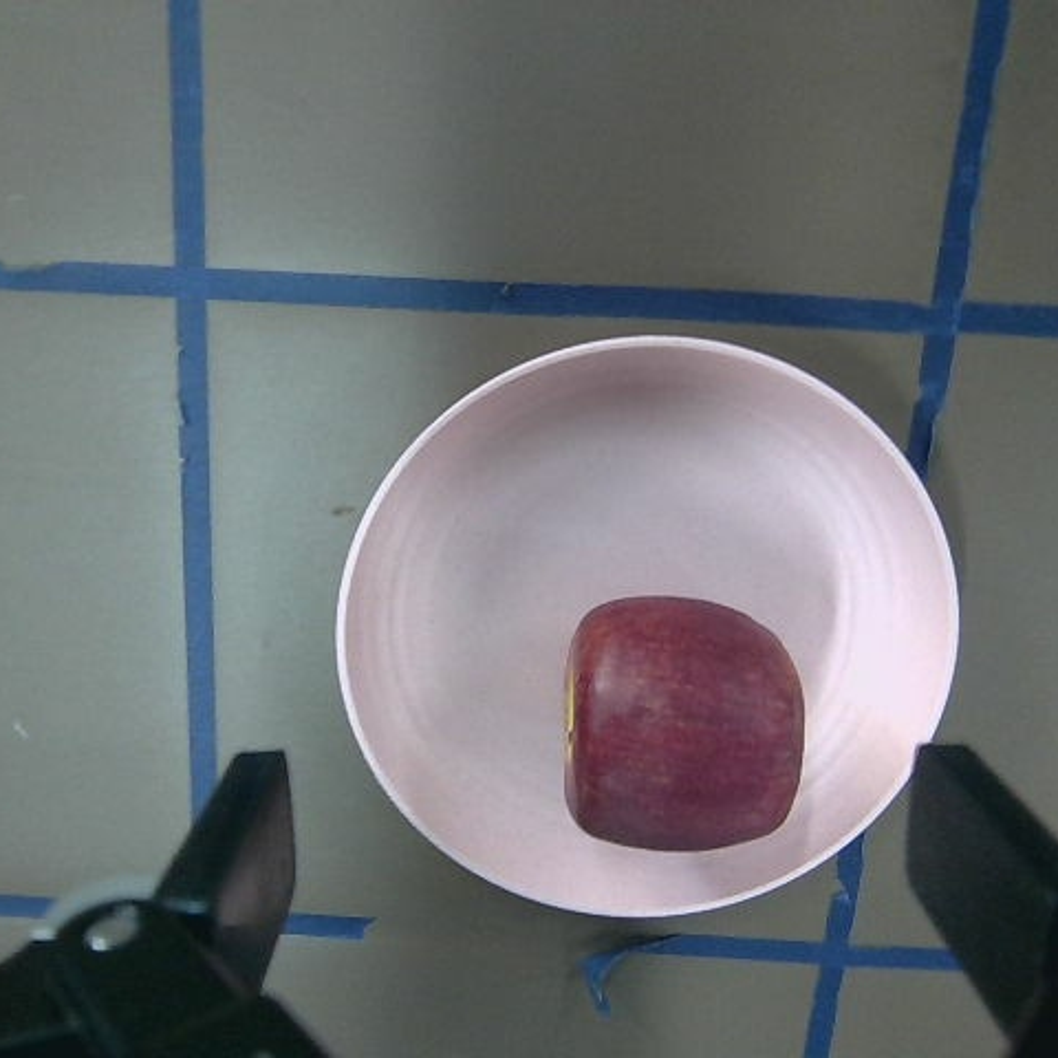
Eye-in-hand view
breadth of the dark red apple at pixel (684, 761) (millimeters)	66
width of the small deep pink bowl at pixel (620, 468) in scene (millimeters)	196
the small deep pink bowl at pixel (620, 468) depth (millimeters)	336
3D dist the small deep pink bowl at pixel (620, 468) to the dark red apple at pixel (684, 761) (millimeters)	100
